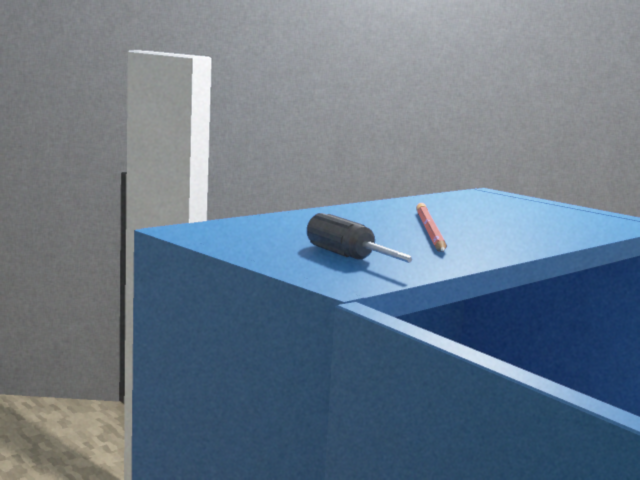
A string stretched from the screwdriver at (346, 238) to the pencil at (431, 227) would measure 0.102 m.
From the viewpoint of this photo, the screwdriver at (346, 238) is 0.563 m away.
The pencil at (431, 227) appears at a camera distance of 0.643 m.
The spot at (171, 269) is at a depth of 0.590 m.
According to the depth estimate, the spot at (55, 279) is 3.510 m from the camera.
